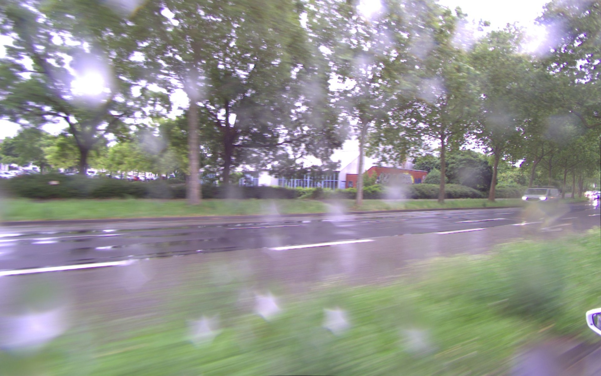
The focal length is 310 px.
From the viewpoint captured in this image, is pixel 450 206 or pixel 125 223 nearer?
pixel 125 223

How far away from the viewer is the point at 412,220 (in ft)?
44.8

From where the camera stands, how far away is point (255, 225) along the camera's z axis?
3208 centimetres

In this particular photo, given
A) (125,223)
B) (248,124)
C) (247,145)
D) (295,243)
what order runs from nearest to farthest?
(295,243) < (125,223) < (248,124) < (247,145)

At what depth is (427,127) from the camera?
26911 millimetres

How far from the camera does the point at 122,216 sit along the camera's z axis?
12019 millimetres

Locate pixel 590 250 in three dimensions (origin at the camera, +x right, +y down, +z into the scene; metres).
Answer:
(5.50, 1.11, 5.89)

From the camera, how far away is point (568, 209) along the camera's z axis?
22830mm

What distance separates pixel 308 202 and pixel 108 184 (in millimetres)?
13168

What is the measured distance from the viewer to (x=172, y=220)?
43.6ft

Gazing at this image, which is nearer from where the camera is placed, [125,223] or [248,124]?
[125,223]

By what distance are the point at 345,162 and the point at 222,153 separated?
21.7m

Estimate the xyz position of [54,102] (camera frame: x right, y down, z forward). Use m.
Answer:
(-16.80, -5.71, 20.84)

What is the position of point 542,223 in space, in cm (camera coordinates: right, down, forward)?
(1023, 135, 1317)

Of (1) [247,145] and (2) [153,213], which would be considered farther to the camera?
(1) [247,145]

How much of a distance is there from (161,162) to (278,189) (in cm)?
1920

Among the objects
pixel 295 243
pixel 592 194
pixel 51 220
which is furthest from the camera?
pixel 592 194

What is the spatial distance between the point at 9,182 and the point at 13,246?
1600 cm

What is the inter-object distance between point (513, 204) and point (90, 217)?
33.4 metres

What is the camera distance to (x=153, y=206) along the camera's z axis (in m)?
14.5

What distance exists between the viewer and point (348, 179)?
148 feet

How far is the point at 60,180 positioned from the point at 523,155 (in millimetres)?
53115

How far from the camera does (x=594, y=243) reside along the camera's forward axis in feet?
20.6
